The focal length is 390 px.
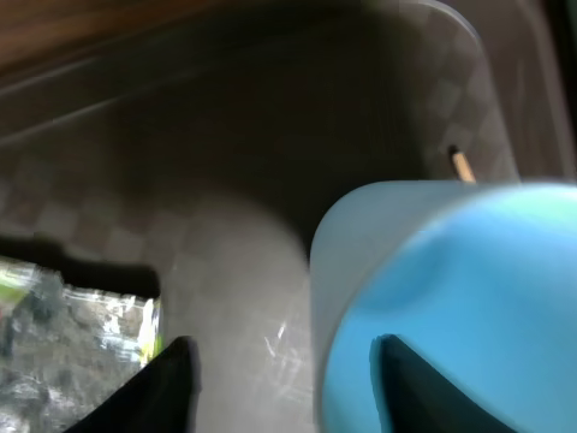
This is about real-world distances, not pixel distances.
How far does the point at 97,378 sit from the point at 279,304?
0.08 m

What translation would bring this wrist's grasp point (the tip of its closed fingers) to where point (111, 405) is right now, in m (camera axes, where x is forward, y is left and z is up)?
(-0.035, 0.026, 0.004)

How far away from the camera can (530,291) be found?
10.3cm

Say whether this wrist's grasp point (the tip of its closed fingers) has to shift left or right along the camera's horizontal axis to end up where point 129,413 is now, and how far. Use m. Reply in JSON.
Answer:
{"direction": "left", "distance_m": 0.023}

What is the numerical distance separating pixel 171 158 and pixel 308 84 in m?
0.06

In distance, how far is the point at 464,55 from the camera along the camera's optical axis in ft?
0.47

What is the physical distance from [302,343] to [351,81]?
104mm

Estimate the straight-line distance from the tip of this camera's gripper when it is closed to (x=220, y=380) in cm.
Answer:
7.4

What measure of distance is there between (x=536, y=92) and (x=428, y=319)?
3.75 inches

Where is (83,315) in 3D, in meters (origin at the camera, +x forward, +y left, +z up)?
(0.144, 0.077, -0.037)

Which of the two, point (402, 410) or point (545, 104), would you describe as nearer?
point (402, 410)

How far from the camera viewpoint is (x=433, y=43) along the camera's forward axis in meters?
0.14

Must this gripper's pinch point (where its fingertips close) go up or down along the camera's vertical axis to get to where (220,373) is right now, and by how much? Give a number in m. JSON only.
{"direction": "down", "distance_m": 0.029}

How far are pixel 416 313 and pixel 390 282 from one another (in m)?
0.01

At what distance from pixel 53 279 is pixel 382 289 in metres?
0.12

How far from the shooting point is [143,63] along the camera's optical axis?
0.442 feet

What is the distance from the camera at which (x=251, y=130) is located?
14.3cm

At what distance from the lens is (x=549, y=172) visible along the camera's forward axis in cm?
15.3

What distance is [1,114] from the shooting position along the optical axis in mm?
133

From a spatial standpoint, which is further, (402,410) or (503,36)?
(503,36)

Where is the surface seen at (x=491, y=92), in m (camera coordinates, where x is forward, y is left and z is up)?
(0.148, -0.077, 0.047)

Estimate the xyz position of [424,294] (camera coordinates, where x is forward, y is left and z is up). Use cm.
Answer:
(14.8, -5.2, -2.9)

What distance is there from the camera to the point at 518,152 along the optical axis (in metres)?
0.15

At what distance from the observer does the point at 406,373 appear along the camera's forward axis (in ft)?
0.24
